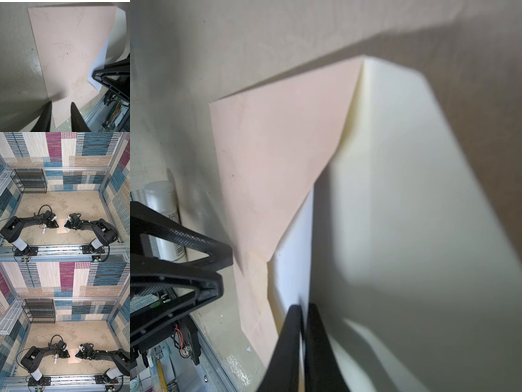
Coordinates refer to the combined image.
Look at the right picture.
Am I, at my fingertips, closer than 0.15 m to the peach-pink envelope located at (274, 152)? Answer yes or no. Yes
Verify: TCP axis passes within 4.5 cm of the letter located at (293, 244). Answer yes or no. Yes
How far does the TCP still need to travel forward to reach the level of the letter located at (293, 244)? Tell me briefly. The approach depth from the fingertips to the letter located at (293, 244) is about 0.016 m.
